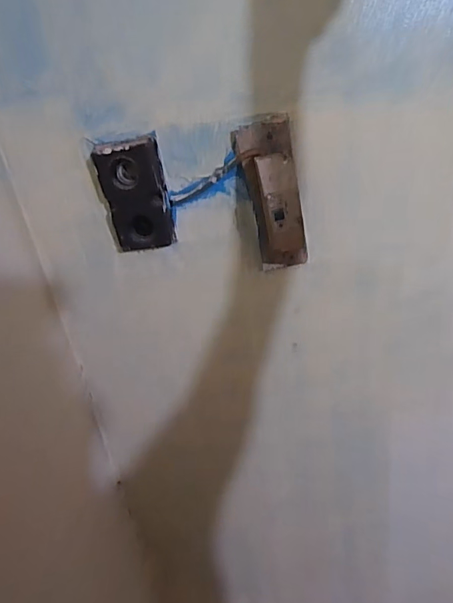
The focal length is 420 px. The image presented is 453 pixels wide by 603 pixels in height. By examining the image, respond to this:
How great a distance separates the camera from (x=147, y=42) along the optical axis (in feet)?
1.594

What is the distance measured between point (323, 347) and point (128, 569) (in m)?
0.582

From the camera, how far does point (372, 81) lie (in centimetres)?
49.6

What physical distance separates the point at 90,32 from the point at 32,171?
0.612 feet

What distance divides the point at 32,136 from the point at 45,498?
49.8cm

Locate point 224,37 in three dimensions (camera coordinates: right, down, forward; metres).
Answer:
(-0.002, -0.303, 0.479)

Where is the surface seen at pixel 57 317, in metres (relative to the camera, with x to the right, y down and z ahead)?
(-0.258, 0.025, 0.638)

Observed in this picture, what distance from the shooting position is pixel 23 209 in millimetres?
579

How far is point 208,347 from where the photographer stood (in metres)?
0.654

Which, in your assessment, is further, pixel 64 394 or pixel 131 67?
pixel 64 394

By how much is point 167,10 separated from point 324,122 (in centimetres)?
22.1

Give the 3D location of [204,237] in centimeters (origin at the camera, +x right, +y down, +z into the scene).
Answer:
(-3.1, -8.9, 58.3)

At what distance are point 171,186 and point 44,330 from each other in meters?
0.278

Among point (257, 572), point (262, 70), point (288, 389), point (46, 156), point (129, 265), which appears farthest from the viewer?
point (257, 572)

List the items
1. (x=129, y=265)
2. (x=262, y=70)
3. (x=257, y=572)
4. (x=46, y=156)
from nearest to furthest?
1. (x=262, y=70)
2. (x=46, y=156)
3. (x=129, y=265)
4. (x=257, y=572)

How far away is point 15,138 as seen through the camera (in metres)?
0.537

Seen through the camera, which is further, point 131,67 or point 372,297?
point 372,297

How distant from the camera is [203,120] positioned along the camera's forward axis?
20.49 inches

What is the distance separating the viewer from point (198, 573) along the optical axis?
88.6 cm

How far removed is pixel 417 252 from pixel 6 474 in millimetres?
609

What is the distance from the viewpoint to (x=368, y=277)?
600mm

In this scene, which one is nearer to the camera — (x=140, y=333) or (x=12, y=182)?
(x=12, y=182)

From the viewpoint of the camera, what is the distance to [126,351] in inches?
26.37
